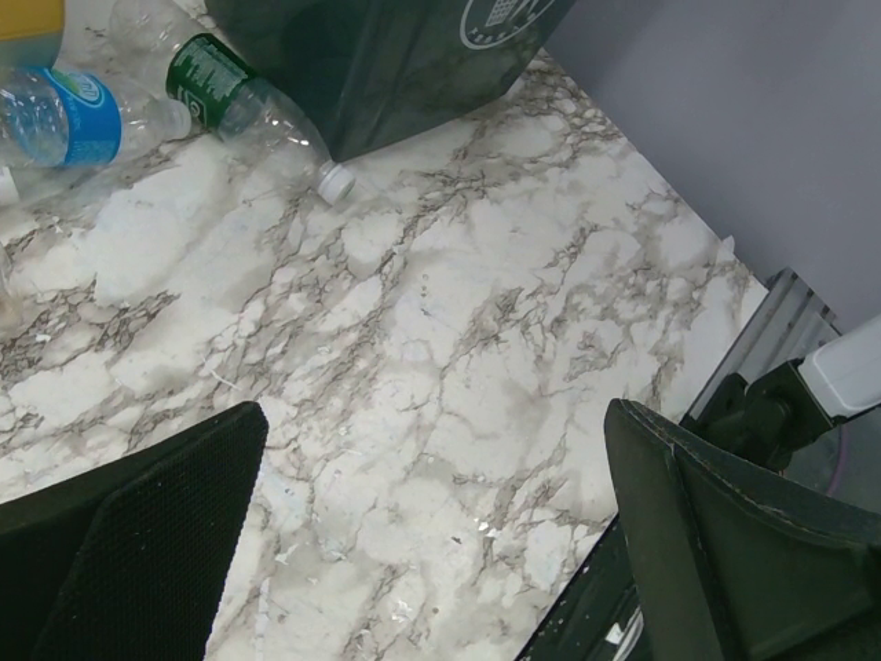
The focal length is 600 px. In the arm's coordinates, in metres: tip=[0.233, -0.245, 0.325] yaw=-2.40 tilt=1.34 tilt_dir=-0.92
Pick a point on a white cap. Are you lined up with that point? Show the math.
White cap: at (337, 182)
Going straight down, the gripper lands at: (274, 547)
Gap right in the image ≈ 0.009 m
Gap up in the image ≈ 0.288 m
Image right, in the arm's axes = (cos(yaw), sin(yaw)) = (cos(-2.40), sin(-2.40)) = (-0.737, -0.675)
Image up, in the arm's axes = (-sin(yaw), cos(yaw)) = (0.675, -0.737)
Move = gap right * image right + gap up * image up = 0.009 * (-0.737, -0.675) + 0.288 * (0.675, -0.737) = (0.188, -0.218) m
Goal = tip + move = (0.233, -0.245) + (0.188, -0.218) = (0.421, -0.463) m
Distance to move = sqrt(0.188^2 + (-0.218)^2) = 0.288 m
Lined up (within 0.02 m)? 0.288 >= 0.02, so no
